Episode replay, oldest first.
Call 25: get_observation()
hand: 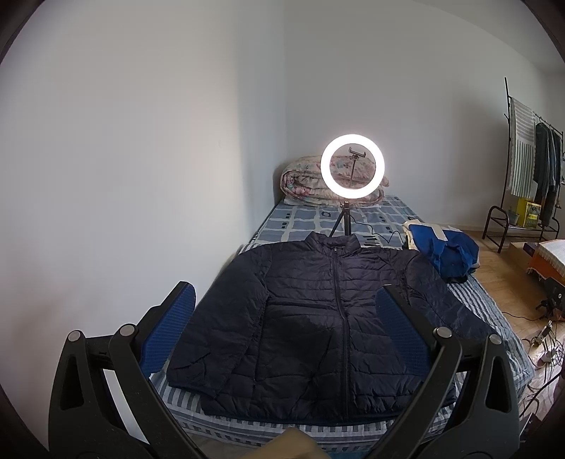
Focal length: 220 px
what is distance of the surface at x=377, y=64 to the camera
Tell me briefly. 1.342 metres or so.
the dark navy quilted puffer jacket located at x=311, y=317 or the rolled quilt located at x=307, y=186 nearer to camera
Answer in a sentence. The dark navy quilted puffer jacket sits closer.
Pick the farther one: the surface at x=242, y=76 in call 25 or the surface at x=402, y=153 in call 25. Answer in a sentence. It's the surface at x=402, y=153 in call 25.
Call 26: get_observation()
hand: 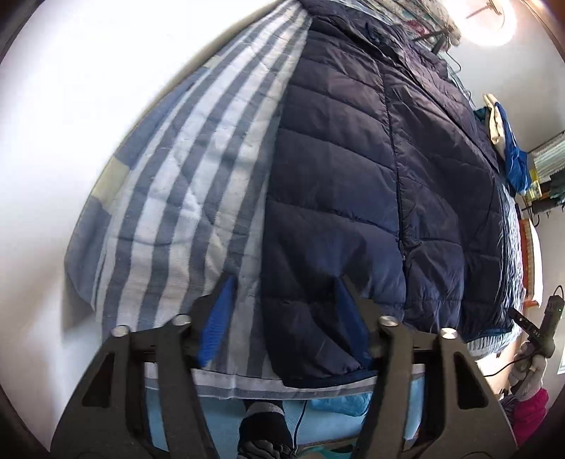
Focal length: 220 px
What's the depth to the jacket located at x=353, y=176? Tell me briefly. Looks like 0.151 metres.
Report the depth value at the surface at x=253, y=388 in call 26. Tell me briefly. 0.117 metres, roughly.
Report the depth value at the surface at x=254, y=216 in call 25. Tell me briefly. 1.042 metres, roughly.
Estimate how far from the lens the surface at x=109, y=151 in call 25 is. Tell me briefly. 0.256 metres.
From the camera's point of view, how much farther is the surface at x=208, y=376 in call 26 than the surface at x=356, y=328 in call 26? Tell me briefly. 0.030 metres behind.
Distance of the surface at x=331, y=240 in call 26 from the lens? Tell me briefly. Maybe 0.130 metres.
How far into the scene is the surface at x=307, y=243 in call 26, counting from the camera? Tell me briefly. 0.126 metres.
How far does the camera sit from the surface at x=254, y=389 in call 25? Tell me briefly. Approximately 0.340 metres.
